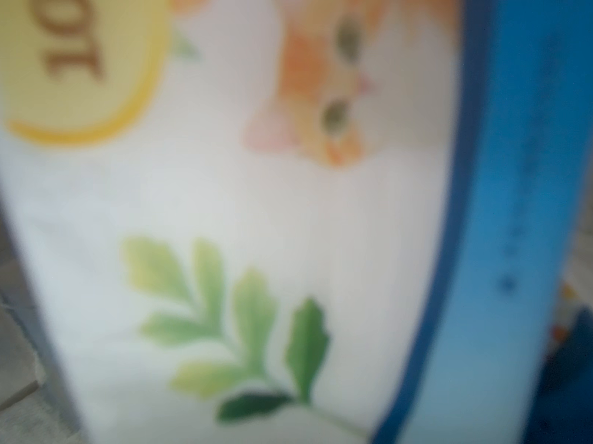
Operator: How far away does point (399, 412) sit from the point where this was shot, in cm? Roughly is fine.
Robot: The depth is 6 cm.
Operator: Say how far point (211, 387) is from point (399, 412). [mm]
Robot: It comes to 47 mm.
